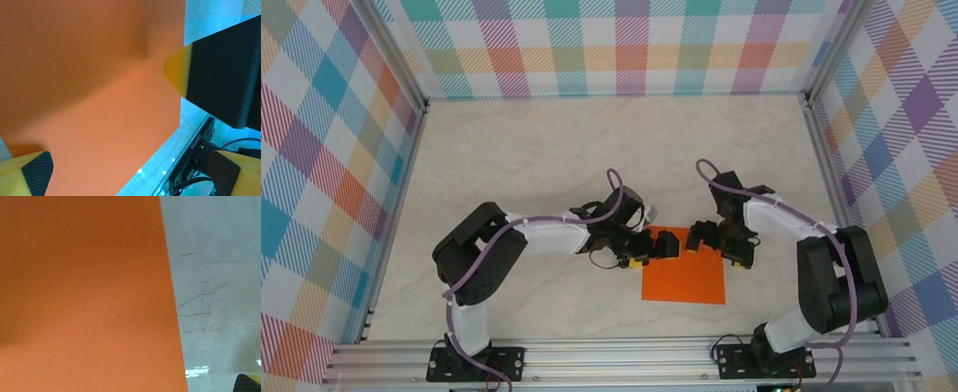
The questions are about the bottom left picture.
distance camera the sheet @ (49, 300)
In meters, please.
around 0.090 meters

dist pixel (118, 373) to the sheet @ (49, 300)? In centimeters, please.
around 4.4 centimeters

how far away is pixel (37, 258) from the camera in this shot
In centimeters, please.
around 8.3 centimeters

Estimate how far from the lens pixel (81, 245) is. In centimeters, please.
around 8.0 centimeters

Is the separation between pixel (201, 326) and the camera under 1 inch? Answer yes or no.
no

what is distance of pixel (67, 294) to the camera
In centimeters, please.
around 8.9 centimeters

